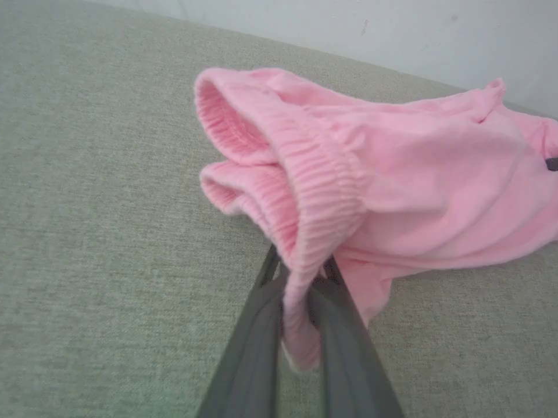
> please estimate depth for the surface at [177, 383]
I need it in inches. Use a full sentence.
From the viewpoint of this photo, the surface at [177, 383] is 4.2 inches away.
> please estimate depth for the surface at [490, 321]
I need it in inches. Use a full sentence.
From the viewpoint of this photo, the surface at [490, 321] is 5.5 inches away.
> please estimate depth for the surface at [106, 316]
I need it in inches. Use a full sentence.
From the viewpoint of this photo, the surface at [106, 316] is 4.6 inches away.
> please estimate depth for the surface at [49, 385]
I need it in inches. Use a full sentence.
From the viewpoint of this photo, the surface at [49, 385] is 4.0 inches away.
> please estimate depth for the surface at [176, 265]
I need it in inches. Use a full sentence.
From the viewpoint of this photo, the surface at [176, 265] is 5.2 inches away.
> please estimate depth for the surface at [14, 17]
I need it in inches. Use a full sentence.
From the viewpoint of this photo, the surface at [14, 17] is 9.4 inches away.
